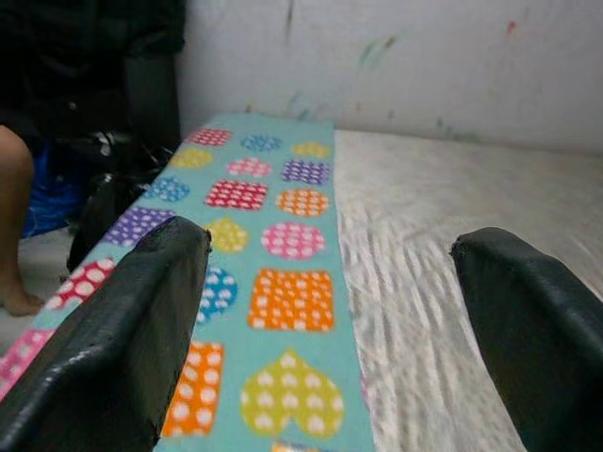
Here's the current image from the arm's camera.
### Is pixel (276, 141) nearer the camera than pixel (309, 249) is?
no

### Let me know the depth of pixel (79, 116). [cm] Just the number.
103.0

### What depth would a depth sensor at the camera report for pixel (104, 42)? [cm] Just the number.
91.1

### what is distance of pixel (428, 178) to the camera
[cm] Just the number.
104.3

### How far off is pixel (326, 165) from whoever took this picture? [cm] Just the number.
104.7

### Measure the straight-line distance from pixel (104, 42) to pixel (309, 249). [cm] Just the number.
70.8

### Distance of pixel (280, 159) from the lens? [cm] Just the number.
104.5

